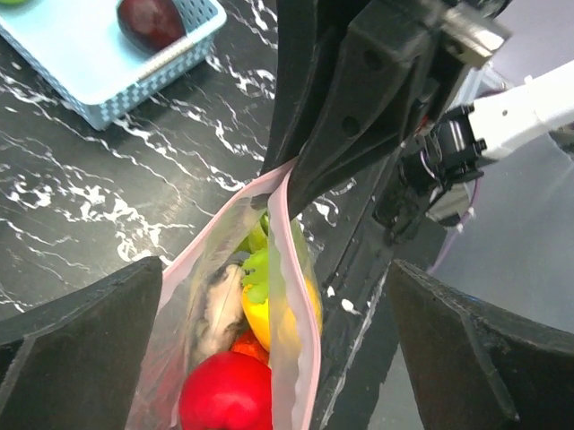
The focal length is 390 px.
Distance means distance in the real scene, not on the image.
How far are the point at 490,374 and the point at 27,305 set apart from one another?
45.6cm

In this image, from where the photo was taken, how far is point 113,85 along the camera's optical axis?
1.332 ft

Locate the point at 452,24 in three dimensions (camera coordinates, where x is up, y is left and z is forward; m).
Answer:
(0.057, -0.049, 0.116)

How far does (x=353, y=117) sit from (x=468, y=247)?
51.5 centimetres

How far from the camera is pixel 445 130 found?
0.467 m

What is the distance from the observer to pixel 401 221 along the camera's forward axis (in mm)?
557

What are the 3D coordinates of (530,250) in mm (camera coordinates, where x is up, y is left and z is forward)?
(-57, -391, 625)

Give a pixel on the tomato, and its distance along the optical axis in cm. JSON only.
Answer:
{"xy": [230, 394], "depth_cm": 27.7}

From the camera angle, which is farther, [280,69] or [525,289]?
[525,289]

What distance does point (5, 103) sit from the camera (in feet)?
1.470

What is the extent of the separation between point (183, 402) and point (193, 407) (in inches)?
0.47

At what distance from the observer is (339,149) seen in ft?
0.528

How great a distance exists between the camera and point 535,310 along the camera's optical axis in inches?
23.45

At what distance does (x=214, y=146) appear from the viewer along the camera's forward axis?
1.680 feet

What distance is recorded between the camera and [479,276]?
22.87 inches

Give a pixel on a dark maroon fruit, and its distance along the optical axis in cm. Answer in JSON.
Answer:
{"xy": [150, 20], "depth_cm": 46.2}

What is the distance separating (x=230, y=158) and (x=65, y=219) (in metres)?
0.211

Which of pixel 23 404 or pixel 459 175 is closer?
pixel 23 404

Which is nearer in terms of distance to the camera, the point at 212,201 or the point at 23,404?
the point at 23,404
